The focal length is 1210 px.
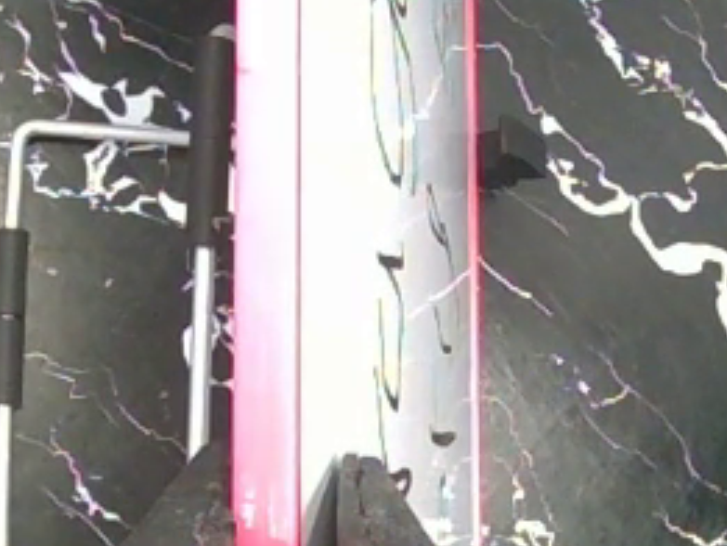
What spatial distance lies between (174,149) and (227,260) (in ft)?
0.13

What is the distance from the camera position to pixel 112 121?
0.38 metres

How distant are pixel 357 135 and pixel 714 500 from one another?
33.2 cm

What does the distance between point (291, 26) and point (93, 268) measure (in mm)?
263

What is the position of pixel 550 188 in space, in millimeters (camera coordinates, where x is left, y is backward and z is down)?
(-65, -429, -29)

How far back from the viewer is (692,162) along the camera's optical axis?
45.1 centimetres

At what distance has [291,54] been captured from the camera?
12.0cm

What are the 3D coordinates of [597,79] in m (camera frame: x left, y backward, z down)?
(-0.084, -0.442, -0.069)

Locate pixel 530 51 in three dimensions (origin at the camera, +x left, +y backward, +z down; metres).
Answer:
(-0.059, -0.435, -0.078)

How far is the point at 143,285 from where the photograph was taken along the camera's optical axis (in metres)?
0.38

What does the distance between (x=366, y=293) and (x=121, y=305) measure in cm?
23.6

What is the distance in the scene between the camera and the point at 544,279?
0.42 meters

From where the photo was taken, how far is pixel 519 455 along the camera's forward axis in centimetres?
41.0

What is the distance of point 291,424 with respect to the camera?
11.4cm

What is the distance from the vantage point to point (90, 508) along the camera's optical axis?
14.13 inches

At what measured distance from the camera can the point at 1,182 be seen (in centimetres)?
36.5

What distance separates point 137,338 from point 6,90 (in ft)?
0.28
